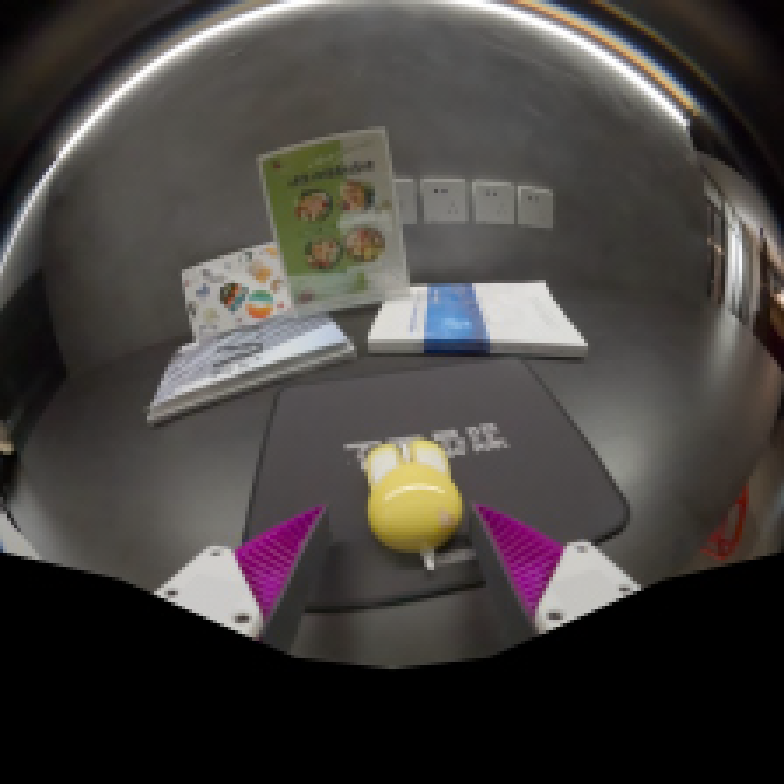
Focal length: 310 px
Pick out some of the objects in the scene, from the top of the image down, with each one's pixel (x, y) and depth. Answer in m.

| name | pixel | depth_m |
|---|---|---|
| white wall socket | [404, 190] | 0.476 |
| white wall socket | [442, 201] | 0.493 |
| white wall socket | [495, 201] | 0.496 |
| green menu sign | [330, 201] | 0.417 |
| white wall socket | [533, 204] | 0.499 |
| white patterned card | [243, 288] | 0.511 |
| white paper stack | [488, 320] | 0.415 |
| gray book | [201, 372] | 0.391 |
| black mouse pad | [512, 449] | 0.245 |
| yellow toy | [414, 505] | 0.166 |

